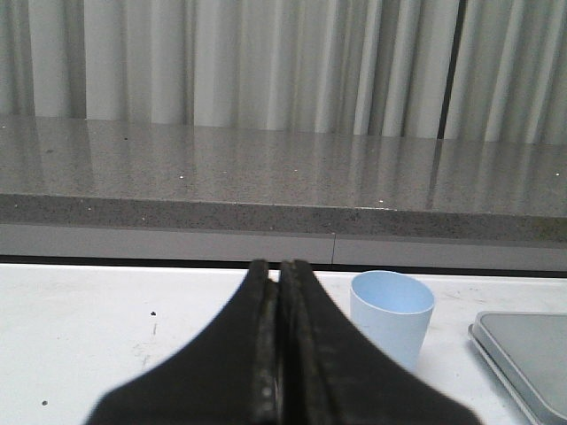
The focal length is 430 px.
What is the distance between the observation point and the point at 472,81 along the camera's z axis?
1.179m

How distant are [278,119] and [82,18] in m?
0.544

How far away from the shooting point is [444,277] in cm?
61.4

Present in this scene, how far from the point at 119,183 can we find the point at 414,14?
851 millimetres

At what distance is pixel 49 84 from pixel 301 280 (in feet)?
3.928

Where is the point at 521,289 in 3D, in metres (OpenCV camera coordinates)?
(0.321, 0.131, 0.593)

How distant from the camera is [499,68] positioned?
45.58 inches

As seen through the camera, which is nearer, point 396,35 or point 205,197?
point 205,197

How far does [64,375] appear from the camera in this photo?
0.385 metres

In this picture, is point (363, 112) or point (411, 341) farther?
point (363, 112)

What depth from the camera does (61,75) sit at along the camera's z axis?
43.66 inches

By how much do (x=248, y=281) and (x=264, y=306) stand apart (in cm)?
1.6

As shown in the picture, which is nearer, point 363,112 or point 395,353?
point 395,353

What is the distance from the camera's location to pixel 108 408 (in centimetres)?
5.5

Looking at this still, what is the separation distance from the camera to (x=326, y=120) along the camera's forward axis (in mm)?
1171

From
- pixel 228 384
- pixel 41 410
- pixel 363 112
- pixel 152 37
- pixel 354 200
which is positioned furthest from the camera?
pixel 363 112

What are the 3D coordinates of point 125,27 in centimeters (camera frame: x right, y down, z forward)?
(-39.8, -41.4, 109.8)

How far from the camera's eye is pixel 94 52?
1084mm

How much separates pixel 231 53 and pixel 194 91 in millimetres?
141

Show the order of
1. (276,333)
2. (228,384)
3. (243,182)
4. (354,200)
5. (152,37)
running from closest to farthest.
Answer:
1. (228,384)
2. (276,333)
3. (354,200)
4. (243,182)
5. (152,37)

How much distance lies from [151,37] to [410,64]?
66.2 cm

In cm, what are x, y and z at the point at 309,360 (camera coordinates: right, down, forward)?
(0.4, 2.9, 7.5)

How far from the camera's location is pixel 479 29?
1.130 metres
